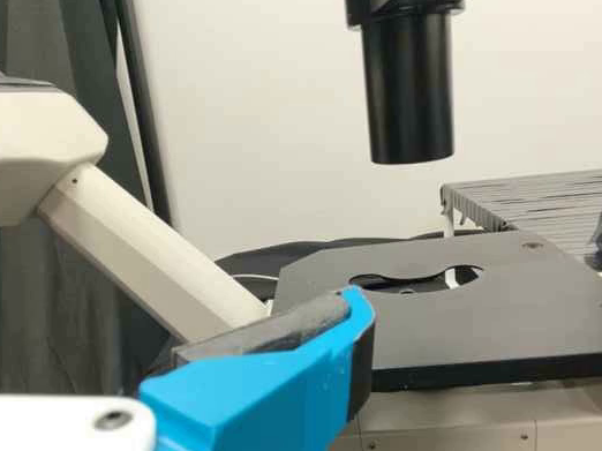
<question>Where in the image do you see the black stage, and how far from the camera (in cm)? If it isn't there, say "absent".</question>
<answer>(482,306), 27.0 cm</answer>
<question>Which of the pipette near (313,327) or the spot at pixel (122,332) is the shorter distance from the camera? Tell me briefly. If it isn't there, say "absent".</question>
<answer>absent</answer>
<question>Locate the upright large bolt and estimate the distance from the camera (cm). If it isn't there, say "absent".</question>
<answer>absent</answer>
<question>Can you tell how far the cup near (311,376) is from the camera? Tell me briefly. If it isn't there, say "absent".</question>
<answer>absent</answer>
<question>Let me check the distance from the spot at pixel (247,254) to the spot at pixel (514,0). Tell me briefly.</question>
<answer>Looks like 71.6 cm.</answer>
